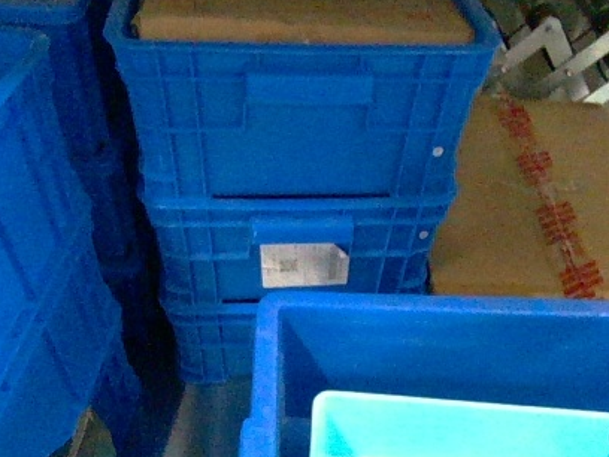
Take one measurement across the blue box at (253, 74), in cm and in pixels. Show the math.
Real span ≈ 29.7 cm
Edge pixels: (118, 64), (474, 92)
Apparent span = √((474 − 118)² + (92 − 64)²) = 357 px
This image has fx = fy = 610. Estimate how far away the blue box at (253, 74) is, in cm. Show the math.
Depth = focal length × real span / apparent span = 610 × 29.7 / 357 = 50.7 cm
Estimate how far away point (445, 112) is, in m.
0.541
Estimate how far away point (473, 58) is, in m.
0.504
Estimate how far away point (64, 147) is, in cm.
50.9
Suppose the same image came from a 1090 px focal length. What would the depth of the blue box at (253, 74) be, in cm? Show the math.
Depth = focal length × real span / apparent span = 1090 × 29.7 / 357 = 90.7 cm
